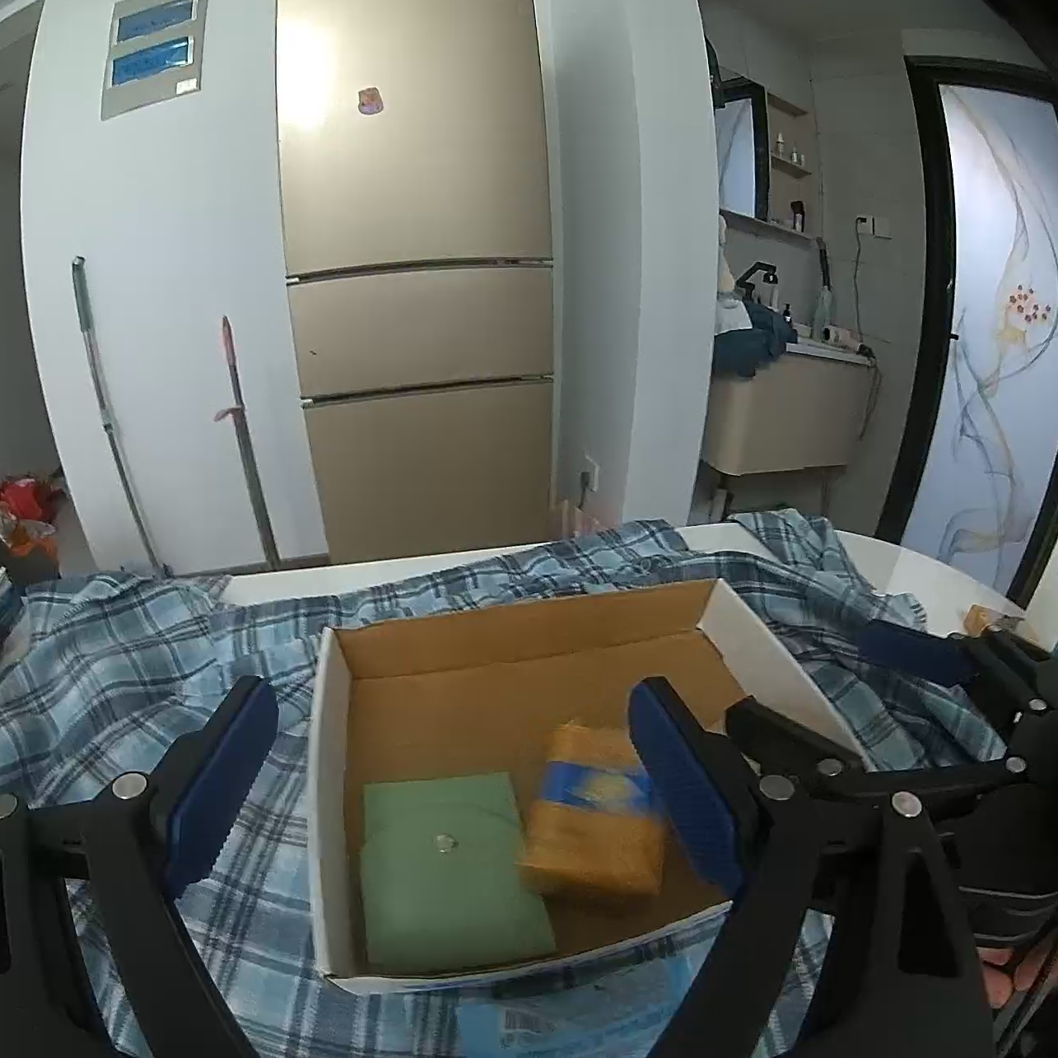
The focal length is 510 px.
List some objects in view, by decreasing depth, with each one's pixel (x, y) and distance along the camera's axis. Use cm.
1. open cardboard box: [486, 690], 27.2 cm
2. green square box: [443, 890], 16.6 cm
3. brown package: [595, 830], 16.6 cm

